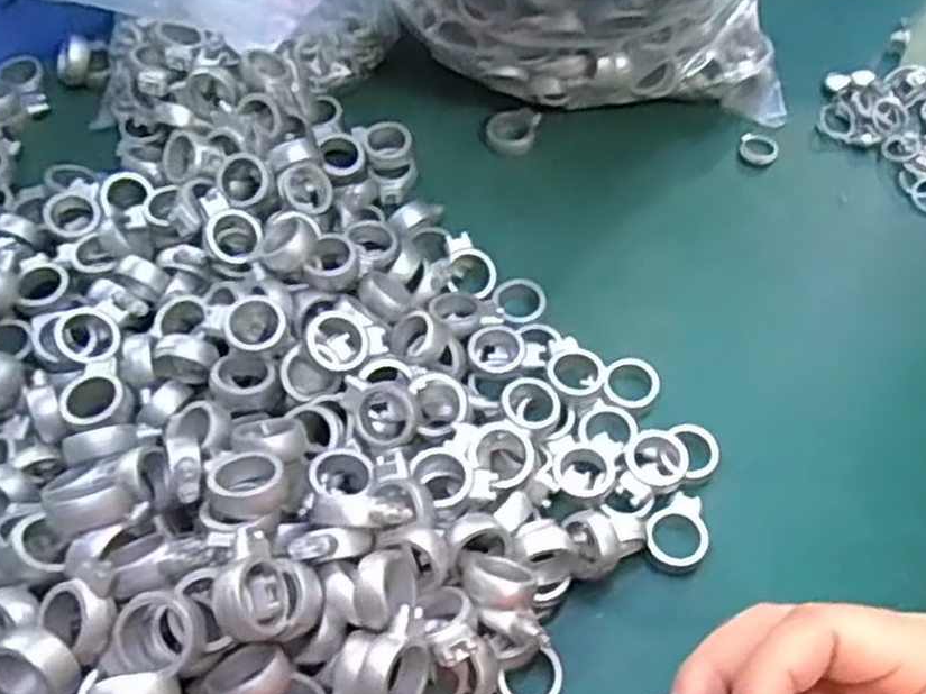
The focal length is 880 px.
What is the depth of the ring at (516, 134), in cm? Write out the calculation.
Edges: (483, 130), (537, 130)
Actual size ≈ 3.0 cm
Size in the image = 537 - 483 = 54 px
Distance from the camera = focal length * actual size / size in the image = 880 * 3.0 / 54 = 48.9 cm
